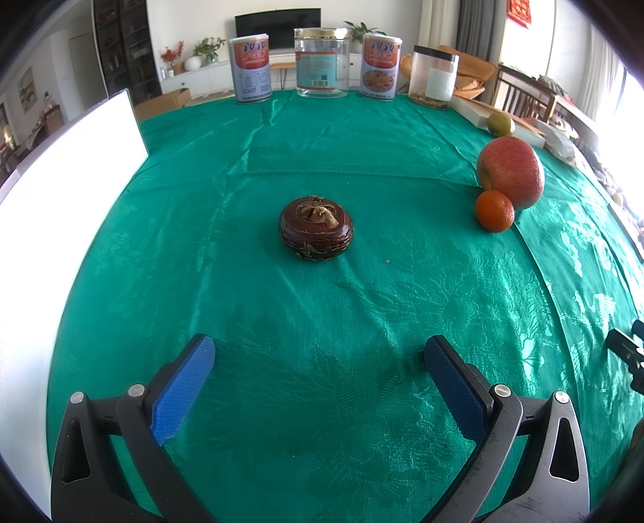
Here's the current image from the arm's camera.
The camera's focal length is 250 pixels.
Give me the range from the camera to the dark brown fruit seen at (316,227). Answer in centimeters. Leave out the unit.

13.2

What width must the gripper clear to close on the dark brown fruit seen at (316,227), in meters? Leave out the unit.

0.043

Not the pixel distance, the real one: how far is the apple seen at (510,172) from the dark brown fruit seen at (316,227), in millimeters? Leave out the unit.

160

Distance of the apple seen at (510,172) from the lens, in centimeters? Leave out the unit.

14.1

